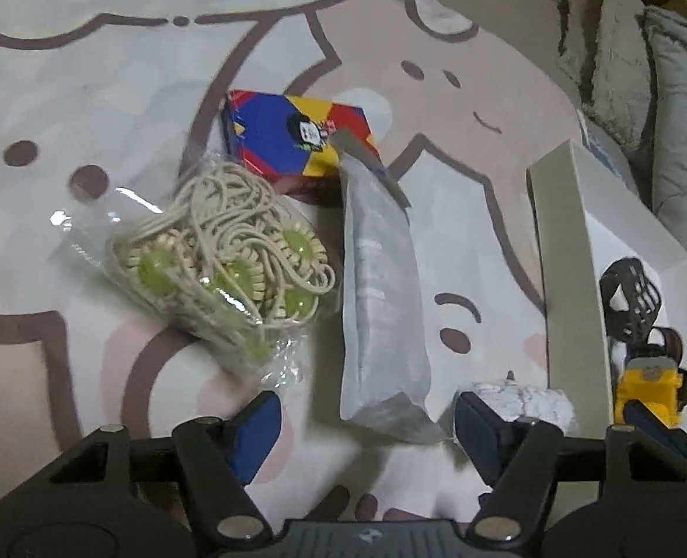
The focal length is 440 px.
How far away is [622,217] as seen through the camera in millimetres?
384

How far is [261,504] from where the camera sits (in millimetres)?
156

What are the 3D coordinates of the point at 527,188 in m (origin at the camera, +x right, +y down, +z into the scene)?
(0.159, -0.080, 0.349)

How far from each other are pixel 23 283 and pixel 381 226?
0.164 meters

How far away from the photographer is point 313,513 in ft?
0.541

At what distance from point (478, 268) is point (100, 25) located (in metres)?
0.295

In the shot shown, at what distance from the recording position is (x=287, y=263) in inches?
6.90

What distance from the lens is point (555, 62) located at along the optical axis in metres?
0.610

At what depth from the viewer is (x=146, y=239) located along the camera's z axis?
14.8 cm

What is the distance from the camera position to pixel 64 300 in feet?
0.495

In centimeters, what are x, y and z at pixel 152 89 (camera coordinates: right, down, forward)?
(-10.8, -10.7, 21.1)

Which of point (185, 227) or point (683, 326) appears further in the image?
point (683, 326)

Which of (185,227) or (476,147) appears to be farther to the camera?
(476,147)

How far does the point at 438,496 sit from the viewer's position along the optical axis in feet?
0.647

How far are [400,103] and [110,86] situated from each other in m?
0.203

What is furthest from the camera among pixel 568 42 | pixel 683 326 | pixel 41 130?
pixel 568 42

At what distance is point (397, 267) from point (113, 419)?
14.1 cm

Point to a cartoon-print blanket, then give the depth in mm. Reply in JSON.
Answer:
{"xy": [79, 66], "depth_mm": 192}
